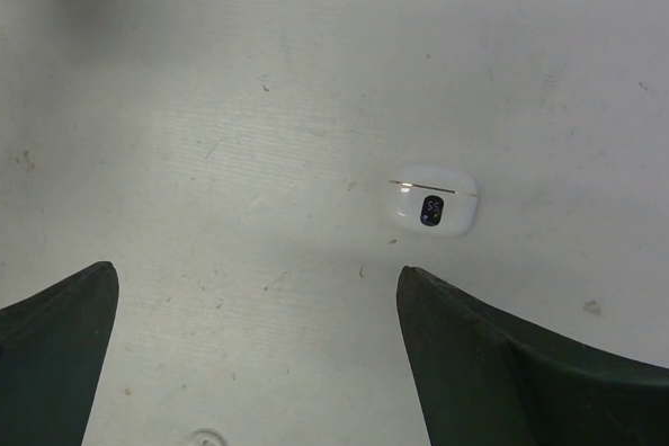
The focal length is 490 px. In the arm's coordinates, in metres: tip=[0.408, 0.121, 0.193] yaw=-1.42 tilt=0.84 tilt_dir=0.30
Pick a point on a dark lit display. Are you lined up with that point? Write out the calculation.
Dark lit display: at (433, 205)
Where the gripper would land if lowered vertically: (302, 229)
Error right in the image ~ 0.082 m
Error up in the image ~ 0.018 m
Image right, in the arm's axes = (cos(yaw), sin(yaw)) = (cos(-1.42), sin(-1.42)) = (0.150, -0.989)
Image up, in the arm's axes = (-sin(yaw), cos(yaw)) = (0.989, 0.150)
Move = error right * image right + error up * image up = 0.082 * (0.150, -0.989) + 0.018 * (0.989, 0.150) = (0.030, -0.078) m
Goal = tip + move = (0.408, 0.121) + (0.030, -0.078) = (0.438, 0.043) m
Distance to move = sqrt(0.030**2 + (-0.078)**2) = 0.084 m
Lined up (within 0.02 m)? 0.084 >= 0.02, so no
